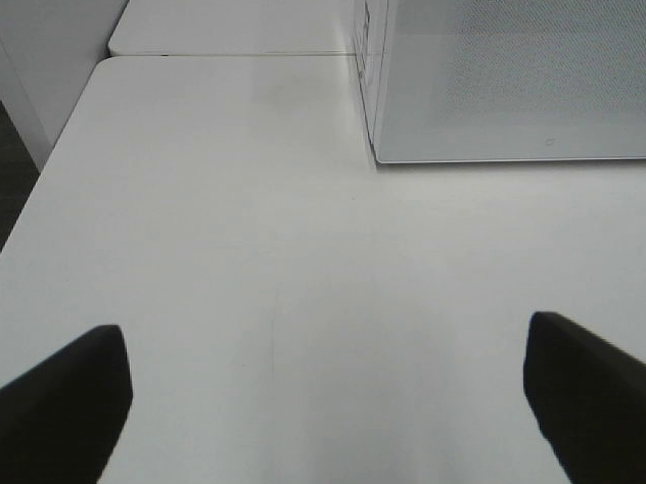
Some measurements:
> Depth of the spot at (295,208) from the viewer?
498 millimetres
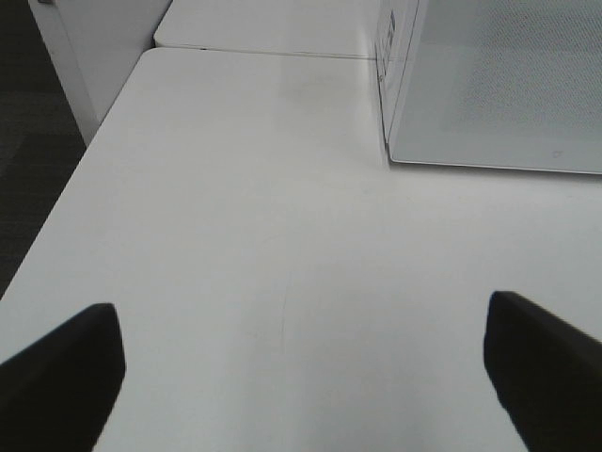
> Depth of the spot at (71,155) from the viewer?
1462 millimetres
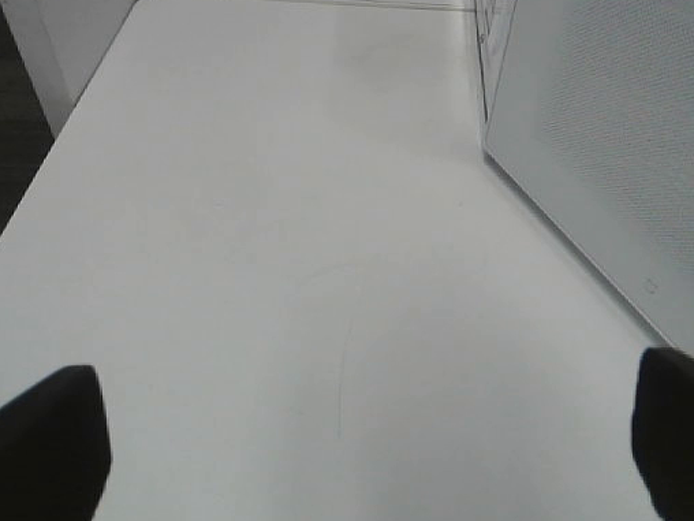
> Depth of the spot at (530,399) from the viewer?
391 millimetres
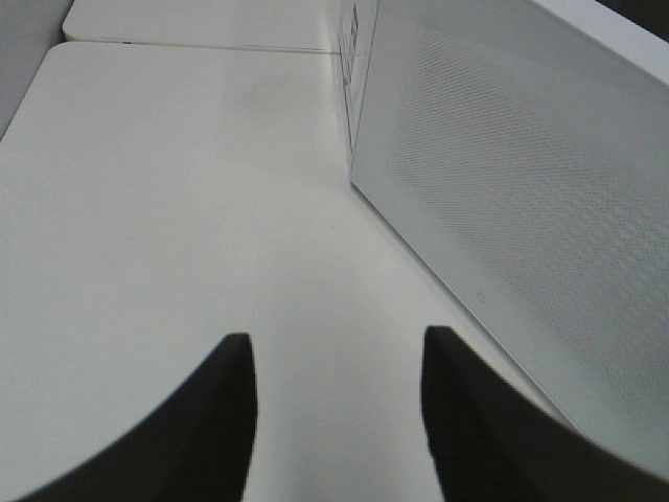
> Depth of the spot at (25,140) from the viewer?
516 millimetres
